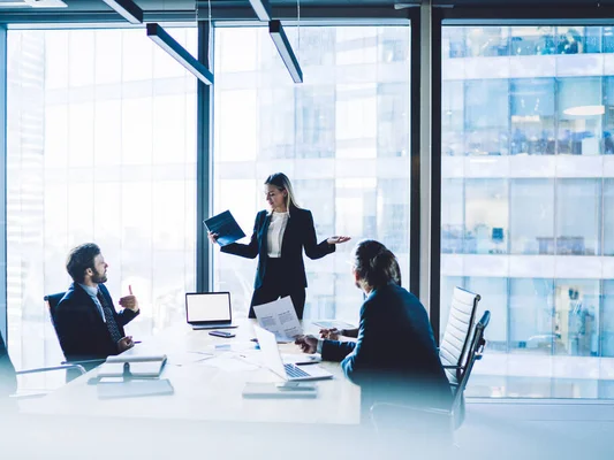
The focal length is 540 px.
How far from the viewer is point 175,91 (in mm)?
4180

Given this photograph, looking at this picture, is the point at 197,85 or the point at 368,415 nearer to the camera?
the point at 368,415

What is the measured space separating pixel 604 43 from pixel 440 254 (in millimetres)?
1973

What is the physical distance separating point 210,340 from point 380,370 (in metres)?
1.02

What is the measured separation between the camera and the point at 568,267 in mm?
4051

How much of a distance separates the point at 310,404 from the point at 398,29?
10.5ft

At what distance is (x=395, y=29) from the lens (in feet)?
13.4

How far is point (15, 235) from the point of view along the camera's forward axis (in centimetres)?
436

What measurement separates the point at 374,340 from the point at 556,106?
2889 millimetres

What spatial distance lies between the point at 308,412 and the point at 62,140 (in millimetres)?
3526

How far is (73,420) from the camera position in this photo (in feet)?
5.31

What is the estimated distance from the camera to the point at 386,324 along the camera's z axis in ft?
6.64

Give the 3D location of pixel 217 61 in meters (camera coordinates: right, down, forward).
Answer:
(-0.69, -1.29, 4.15)

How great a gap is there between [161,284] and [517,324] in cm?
279

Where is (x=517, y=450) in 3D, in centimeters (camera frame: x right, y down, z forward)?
(121, 127, 310)

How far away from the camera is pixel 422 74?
156 inches

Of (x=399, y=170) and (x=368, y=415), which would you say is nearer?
(x=368, y=415)

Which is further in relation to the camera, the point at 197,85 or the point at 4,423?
the point at 197,85

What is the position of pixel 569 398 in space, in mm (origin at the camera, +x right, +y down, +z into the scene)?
(1969, 1265, 4024)

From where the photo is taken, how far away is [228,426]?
1579 millimetres

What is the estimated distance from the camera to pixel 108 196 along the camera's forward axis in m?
4.30

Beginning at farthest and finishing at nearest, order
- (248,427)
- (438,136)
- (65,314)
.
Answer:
(438,136) > (65,314) > (248,427)

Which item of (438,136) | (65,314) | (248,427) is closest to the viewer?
(248,427)
